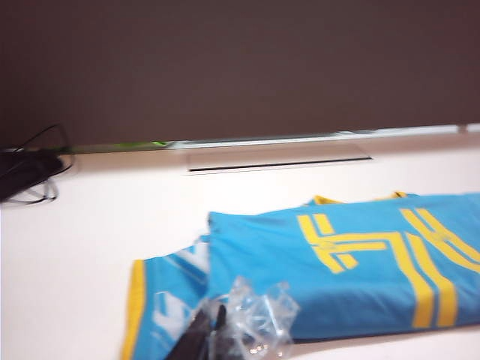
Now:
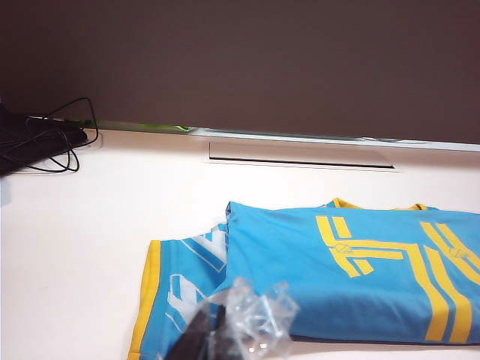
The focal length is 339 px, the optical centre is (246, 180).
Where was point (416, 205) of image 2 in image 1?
[395, 194]
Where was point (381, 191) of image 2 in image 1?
[361, 183]
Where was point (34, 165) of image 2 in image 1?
[12, 198]
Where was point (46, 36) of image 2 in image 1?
[11, 67]
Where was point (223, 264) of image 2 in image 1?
[207, 275]
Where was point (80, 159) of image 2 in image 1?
[58, 187]
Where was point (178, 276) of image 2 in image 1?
[163, 293]
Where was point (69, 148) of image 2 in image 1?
[45, 177]
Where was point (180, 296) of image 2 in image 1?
[166, 313]
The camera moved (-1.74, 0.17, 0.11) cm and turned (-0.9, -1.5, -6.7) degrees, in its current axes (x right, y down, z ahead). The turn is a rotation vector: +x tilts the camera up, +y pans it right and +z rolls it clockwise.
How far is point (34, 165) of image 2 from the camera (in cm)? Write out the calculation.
Same point in image 1: (12, 198)
Lens distortion: small
Corrected for the turn = (12, 198) rotated by (0.9, 1.5, 6.7) degrees = (25, 166)
Disparity in x = 25 − 34 = -9 px, too small to triangulate
Depth by eye ≈ 54.5 cm
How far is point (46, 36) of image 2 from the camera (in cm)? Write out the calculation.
Same point in image 1: (11, 67)
Lens distortion: small
Corrected for the turn = (11, 67) rotated by (0.9, 1.5, 6.7) degrees = (37, 37)
Disparity in x = 37 − 46 = -9 px, too small to triangulate
Depth by eye ≈ 62.4 cm
